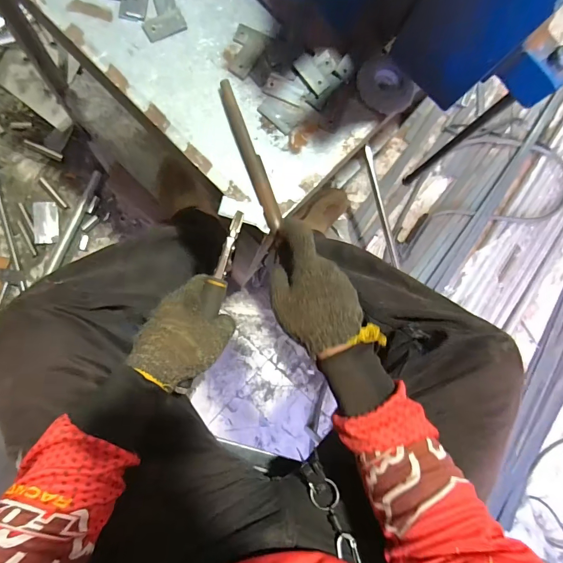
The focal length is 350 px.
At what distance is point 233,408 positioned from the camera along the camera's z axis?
868 millimetres

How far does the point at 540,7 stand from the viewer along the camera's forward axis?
11.79 inches

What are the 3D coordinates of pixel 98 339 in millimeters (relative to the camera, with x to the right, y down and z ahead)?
(-192, 62, 357)

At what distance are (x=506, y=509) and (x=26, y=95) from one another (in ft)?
5.415

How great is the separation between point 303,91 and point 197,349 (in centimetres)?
33.6

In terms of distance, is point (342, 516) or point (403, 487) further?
point (342, 516)

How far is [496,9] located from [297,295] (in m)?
0.306

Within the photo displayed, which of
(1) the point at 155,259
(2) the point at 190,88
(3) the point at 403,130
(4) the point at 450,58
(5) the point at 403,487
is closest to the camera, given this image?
(5) the point at 403,487

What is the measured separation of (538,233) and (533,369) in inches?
15.61

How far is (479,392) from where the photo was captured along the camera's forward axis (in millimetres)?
420

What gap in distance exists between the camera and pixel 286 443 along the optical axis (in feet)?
2.865

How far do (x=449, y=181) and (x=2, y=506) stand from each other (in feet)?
3.861

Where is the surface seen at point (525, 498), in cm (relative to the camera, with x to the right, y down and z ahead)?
(63.3, 56.7, 92.3)

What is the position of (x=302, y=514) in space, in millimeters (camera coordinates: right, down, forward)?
(22, 252, 370)

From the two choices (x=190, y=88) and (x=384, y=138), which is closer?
(x=190, y=88)

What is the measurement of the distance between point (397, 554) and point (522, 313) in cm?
92.3

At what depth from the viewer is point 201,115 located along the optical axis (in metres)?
0.420

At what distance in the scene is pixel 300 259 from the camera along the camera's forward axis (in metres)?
0.364

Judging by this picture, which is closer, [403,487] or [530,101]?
[403,487]

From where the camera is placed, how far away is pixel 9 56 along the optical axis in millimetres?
869

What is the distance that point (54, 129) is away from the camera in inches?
33.90

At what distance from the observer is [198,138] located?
42.0cm

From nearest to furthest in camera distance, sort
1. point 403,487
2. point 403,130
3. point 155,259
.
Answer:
point 403,487
point 155,259
point 403,130
